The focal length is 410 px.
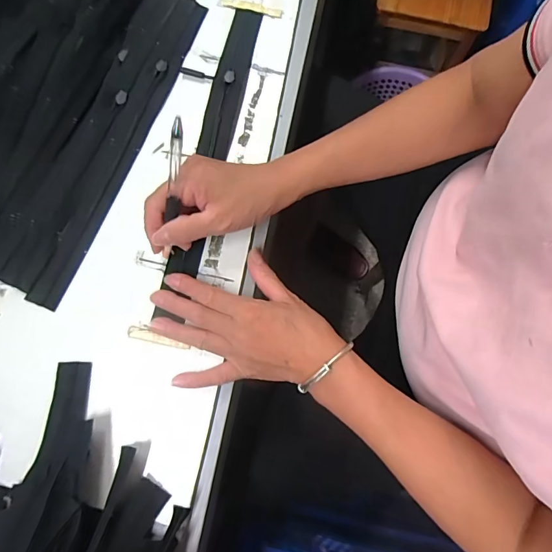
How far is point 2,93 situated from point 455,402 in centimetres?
49.7

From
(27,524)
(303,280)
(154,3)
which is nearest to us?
(27,524)

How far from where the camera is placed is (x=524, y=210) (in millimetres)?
256

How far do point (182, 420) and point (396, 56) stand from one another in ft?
4.396

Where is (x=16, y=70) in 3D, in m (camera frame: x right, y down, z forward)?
(-0.243, -0.191, 0.390)

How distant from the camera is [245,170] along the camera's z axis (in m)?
0.358

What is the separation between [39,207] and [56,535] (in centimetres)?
28.4

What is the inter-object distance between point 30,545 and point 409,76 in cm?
107.5

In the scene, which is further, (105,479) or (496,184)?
(105,479)

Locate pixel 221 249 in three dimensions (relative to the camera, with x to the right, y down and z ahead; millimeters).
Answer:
(-53, -25, 398)

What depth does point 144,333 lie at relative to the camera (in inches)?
14.97

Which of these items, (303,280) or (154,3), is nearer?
(154,3)

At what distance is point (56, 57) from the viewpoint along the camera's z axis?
15.94 inches

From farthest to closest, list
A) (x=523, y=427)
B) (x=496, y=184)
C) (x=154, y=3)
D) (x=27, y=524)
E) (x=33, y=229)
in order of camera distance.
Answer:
1. (x=154, y=3)
2. (x=33, y=229)
3. (x=27, y=524)
4. (x=496, y=184)
5. (x=523, y=427)

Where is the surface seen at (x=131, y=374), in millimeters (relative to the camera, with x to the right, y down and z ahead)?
(-135, 93, 379)

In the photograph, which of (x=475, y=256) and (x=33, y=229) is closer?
(x=475, y=256)

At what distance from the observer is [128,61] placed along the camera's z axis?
42.6cm

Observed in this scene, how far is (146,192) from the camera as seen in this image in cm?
40.9

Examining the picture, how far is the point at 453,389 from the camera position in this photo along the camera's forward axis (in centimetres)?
35.7

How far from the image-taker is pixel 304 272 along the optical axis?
1.124 m

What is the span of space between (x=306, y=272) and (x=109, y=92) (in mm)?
770

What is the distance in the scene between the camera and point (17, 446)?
354 mm

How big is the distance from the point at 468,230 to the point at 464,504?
0.216 m
